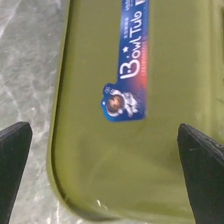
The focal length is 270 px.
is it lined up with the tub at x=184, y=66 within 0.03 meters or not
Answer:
No.
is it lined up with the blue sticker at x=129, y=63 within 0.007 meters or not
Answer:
No.
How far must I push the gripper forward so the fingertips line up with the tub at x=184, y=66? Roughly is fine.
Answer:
5 centimeters.
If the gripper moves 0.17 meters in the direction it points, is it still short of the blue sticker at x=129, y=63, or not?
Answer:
No.
